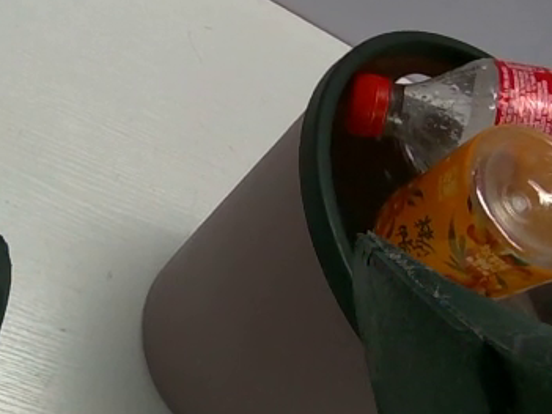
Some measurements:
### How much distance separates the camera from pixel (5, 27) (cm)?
46.8 cm.

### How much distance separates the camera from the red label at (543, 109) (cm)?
27.8 cm.

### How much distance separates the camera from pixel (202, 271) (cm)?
33.5 cm.

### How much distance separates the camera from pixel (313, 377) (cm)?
26.8 cm.

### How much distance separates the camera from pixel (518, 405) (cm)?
7.7 cm.

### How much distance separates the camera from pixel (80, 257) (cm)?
42.7 cm.

